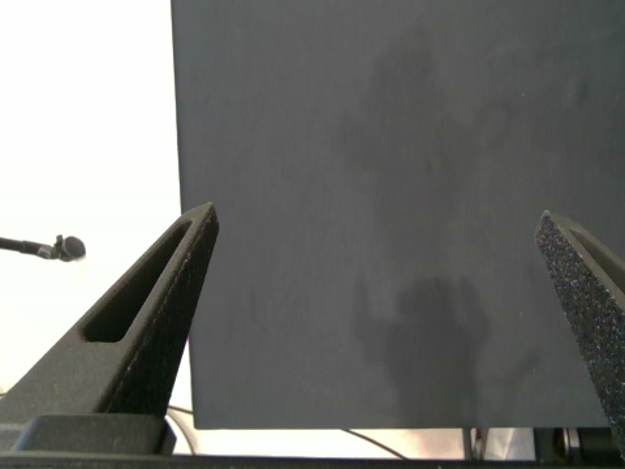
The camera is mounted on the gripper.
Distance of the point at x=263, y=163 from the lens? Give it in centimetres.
46.4 cm

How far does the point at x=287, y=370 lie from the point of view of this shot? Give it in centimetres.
44.7 cm

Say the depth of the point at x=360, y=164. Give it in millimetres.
437 mm

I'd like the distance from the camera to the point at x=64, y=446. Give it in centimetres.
6.2 cm

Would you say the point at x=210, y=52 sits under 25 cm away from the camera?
nope

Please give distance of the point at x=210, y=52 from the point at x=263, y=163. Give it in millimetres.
146 mm

